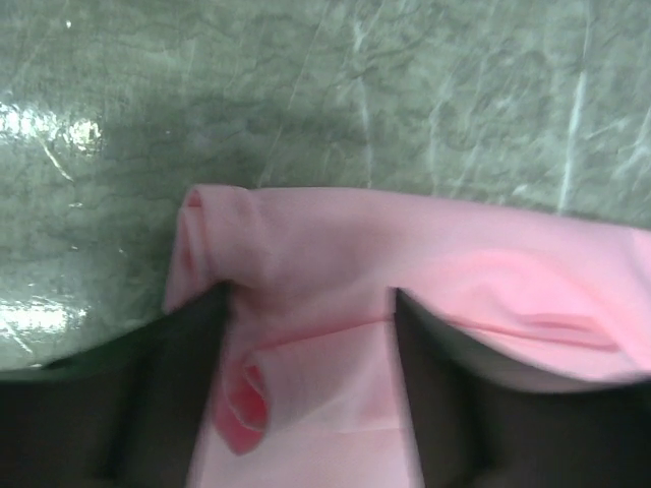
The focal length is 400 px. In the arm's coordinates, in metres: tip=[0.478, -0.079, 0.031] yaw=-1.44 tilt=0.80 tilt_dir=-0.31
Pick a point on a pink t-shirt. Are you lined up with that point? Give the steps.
Pink t-shirt: at (552, 290)
Where the gripper would land if it went straight down: (306, 292)
Error right in the image ≈ 0.133 m
Error up in the image ≈ -0.012 m
Image right, in the arm's axes = (cos(yaw), sin(yaw)) = (cos(-1.44), sin(-1.44)) = (0.130, -0.991)
Image up, in the arm's axes = (-sin(yaw), cos(yaw)) = (0.991, 0.130)
Move = error right × image right + error up × image up = 0.133 × (0.130, -0.991) + (-0.012) × (0.991, 0.130) = (0.005, -0.133) m
Target = tip + move = (0.478, -0.079) + (0.005, -0.133) = (0.483, -0.212) m
Length of the move = √(0.005² + (-0.133)²) = 0.133 m
Lined up (within 0.02 m)? 0.133 ≥ 0.02, so no
